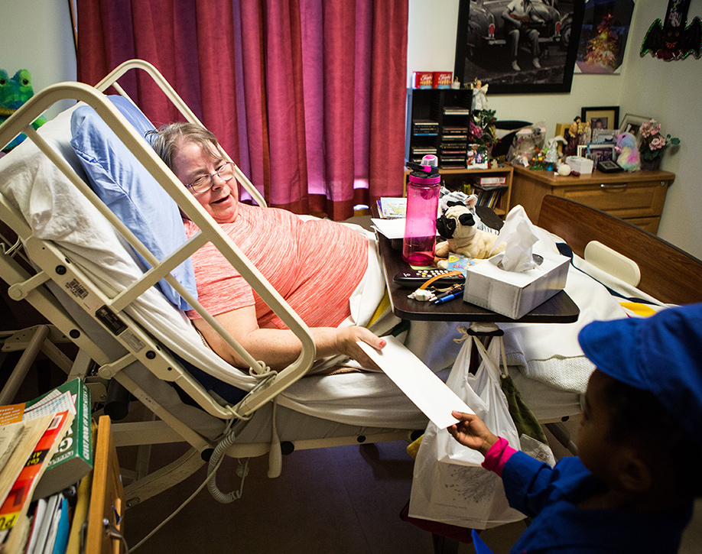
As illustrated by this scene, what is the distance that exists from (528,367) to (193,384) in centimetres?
85

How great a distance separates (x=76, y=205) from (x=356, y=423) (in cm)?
86

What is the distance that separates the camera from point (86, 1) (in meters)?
2.19

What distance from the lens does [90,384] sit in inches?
49.2

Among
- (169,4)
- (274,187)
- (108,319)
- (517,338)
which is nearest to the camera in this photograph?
(108,319)

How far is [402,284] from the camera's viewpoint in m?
1.22

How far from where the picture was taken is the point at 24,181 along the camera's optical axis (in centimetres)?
96

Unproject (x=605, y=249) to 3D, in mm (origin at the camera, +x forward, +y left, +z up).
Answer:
(1820, -957, 104)

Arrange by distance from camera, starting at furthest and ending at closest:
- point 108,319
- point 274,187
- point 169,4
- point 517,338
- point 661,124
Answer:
point 661,124 > point 274,187 > point 169,4 > point 517,338 > point 108,319

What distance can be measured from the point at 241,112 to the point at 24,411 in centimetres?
205

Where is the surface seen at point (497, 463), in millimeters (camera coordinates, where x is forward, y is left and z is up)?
(926, -281, -357)

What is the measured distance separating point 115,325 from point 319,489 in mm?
1020

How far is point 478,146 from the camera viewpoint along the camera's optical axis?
3.06 meters

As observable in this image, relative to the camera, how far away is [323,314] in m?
1.45

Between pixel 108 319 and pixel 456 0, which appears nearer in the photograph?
pixel 108 319

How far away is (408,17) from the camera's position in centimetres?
281

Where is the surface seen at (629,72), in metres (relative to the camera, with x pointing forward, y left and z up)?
(3.36, -1.94, 1.42)

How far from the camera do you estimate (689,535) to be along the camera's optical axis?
5.08ft

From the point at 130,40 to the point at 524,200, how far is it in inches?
96.5

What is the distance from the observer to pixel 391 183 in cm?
287

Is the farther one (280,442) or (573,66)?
(573,66)

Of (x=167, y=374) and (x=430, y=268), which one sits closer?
(x=167, y=374)

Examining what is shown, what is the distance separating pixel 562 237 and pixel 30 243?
75.1 inches
